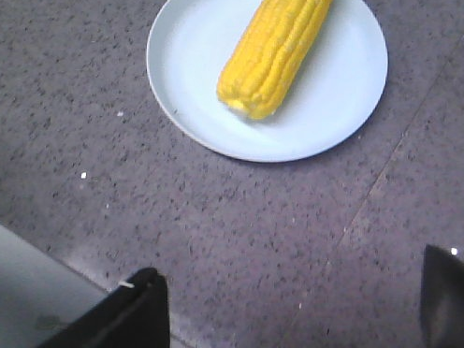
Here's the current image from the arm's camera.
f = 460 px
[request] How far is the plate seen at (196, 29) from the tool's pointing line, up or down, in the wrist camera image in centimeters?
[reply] About 4.8 centimeters up.
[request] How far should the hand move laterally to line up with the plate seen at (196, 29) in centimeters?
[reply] 8.1 centimeters to the left or so.
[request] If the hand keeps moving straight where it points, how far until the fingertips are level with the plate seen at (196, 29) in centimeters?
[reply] Approx. 29.7 centimeters.
